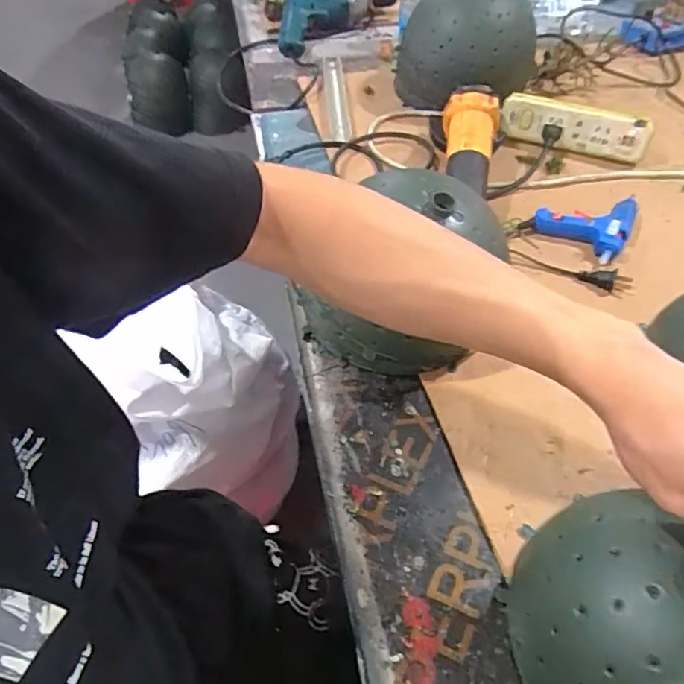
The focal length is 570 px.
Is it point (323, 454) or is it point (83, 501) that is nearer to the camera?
point (83, 501)

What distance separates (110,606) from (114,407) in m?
0.134

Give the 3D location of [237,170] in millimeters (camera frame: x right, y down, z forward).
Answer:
(-64, -105, 348)

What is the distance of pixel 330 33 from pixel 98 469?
3.524 feet

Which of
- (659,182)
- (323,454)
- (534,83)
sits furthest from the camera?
(534,83)

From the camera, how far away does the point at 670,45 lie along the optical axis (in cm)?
103.3

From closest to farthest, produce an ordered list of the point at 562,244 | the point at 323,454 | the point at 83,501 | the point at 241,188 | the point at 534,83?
the point at 241,188
the point at 83,501
the point at 323,454
the point at 562,244
the point at 534,83

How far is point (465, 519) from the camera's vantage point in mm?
477

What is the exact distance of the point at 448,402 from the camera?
544mm

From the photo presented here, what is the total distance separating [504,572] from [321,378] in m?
0.241

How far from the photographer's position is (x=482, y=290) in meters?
0.339

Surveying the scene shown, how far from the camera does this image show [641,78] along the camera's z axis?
3.288 ft

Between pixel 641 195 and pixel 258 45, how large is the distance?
0.777 m

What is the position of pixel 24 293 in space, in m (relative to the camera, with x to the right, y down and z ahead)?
(-0.165, -0.025, 0.296)

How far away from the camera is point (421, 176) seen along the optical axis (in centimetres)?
54.5

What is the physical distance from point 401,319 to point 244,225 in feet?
0.378

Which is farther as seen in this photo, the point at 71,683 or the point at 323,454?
the point at 323,454

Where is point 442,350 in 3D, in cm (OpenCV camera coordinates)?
(9.8, 0.8, 55.4)

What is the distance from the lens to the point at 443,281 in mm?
344

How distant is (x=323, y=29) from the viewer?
1172mm

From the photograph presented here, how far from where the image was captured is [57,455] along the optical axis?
14.66 inches

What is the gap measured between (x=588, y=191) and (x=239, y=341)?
54.4cm

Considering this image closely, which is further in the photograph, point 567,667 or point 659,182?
point 659,182
